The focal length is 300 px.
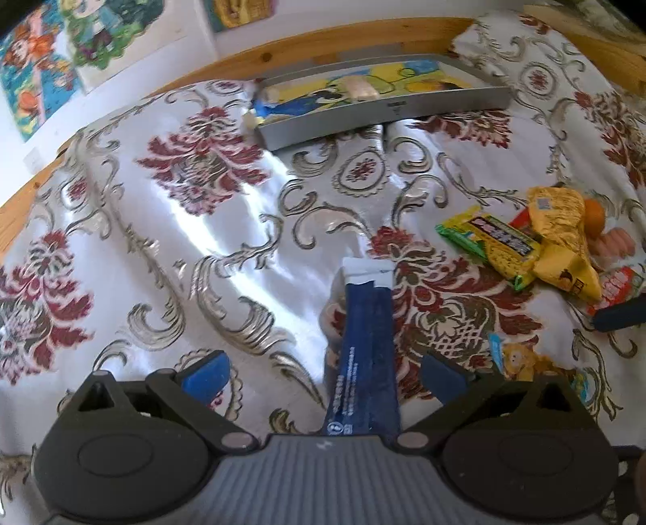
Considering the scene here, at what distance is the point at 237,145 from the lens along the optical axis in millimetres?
327

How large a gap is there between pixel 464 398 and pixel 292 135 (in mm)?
338

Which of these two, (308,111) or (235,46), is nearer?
(308,111)

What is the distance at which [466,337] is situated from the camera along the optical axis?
0.607 feet

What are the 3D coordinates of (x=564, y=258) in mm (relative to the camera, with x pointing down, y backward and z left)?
(-17, -171, -178)

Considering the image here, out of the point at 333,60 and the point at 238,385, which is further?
the point at 333,60

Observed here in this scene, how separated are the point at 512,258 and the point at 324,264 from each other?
0.159 m

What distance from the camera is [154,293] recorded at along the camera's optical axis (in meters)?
0.237

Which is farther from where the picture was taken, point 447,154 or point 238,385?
point 447,154

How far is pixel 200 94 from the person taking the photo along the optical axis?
354 mm

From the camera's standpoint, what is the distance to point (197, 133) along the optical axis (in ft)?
1.076

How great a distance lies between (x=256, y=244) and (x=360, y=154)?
15.5 cm

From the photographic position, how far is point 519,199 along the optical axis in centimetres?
26.2

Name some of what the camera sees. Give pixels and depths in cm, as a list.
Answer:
- blue sachet (365, 347): 18.8 cm
- grey tray (388, 111): 31.6 cm

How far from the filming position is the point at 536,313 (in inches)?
6.72

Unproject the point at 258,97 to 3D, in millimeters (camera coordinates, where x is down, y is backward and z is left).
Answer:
(-299, -414, 110)

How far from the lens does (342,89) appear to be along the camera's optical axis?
435mm

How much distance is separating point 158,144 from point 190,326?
0.247m
